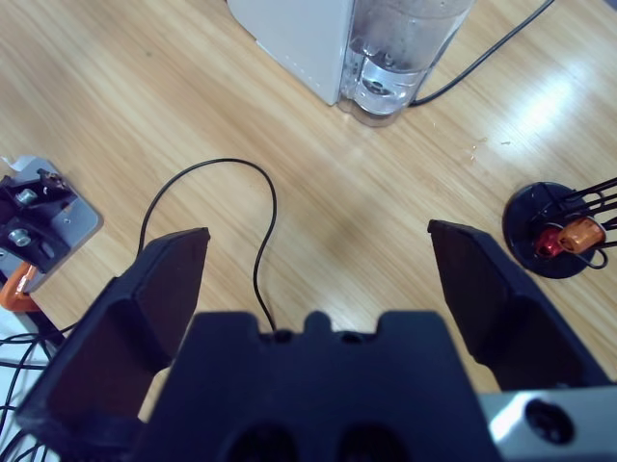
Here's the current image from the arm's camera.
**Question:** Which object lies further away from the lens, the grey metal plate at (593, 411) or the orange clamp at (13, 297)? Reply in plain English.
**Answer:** The orange clamp.

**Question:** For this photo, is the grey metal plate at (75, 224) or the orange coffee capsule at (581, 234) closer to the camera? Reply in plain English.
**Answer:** The orange coffee capsule is in front.

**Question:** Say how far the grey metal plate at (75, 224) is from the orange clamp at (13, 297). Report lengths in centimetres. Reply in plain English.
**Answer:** Just about 9.4 cm.

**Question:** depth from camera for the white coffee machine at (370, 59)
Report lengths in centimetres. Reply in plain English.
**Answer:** Estimated at 24.9 cm.

